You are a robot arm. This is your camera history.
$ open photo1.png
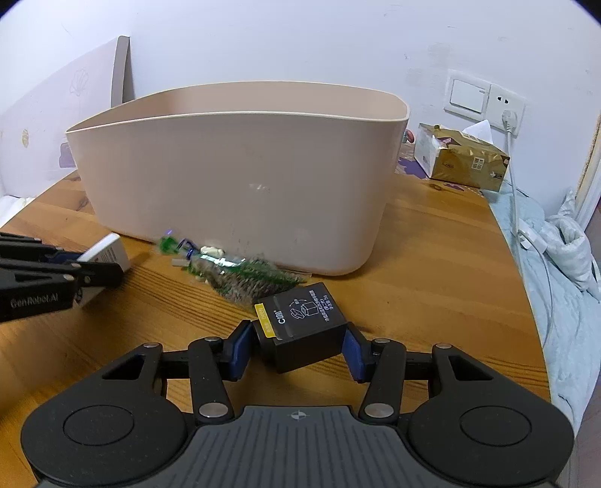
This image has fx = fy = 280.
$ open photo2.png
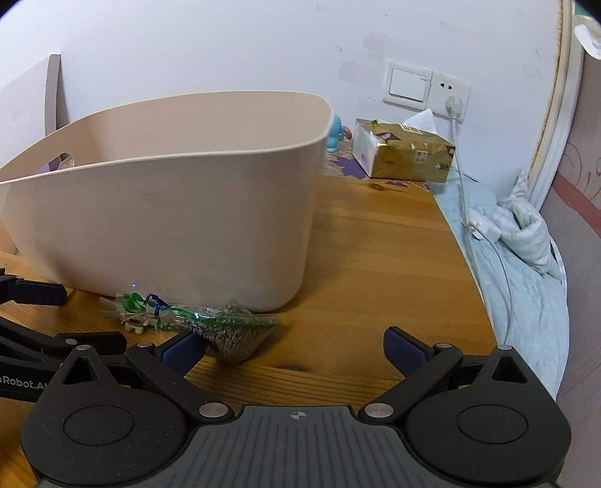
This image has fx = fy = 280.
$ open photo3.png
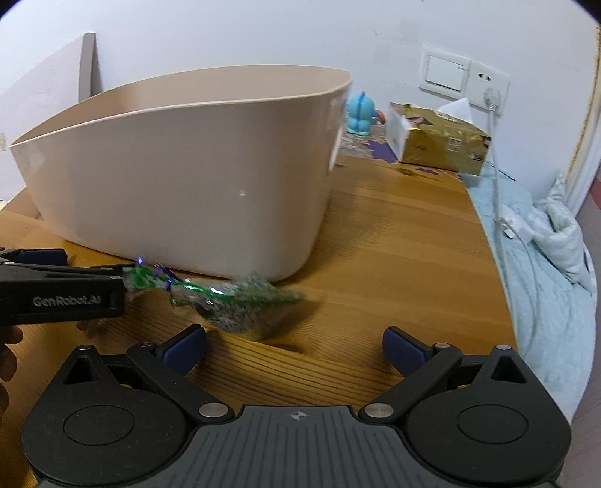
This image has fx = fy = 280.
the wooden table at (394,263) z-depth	20.5 cm
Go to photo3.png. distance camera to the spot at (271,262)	15.9 cm
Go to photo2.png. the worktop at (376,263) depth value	24.1 cm
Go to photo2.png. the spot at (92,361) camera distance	6.7 cm
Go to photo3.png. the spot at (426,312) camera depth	17.2 cm
